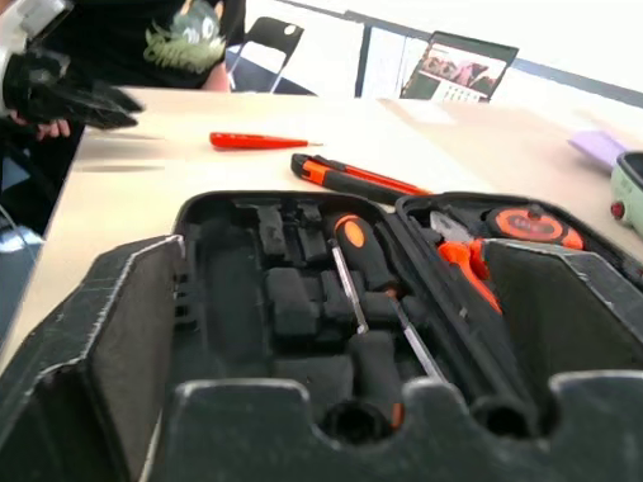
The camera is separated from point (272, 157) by 49.5 cm.
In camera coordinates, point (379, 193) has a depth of 43.0 cm.
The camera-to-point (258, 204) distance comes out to 34.5 cm.
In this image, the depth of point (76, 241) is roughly 32.0 cm.
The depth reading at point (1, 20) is 41.3 cm.
